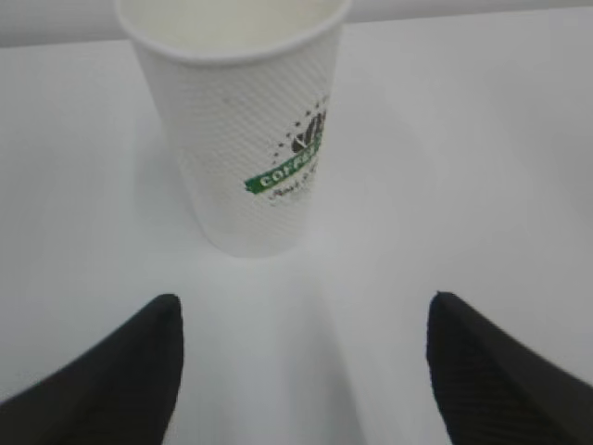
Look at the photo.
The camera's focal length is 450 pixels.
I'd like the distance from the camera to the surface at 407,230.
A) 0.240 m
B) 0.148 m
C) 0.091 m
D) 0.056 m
A

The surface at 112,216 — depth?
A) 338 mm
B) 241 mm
B

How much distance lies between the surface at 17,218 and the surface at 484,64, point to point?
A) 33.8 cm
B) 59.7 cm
A

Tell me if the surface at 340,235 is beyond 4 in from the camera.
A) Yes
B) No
A

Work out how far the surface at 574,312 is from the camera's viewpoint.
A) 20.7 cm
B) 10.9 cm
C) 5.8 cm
A

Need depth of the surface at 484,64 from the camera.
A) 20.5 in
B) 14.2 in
B

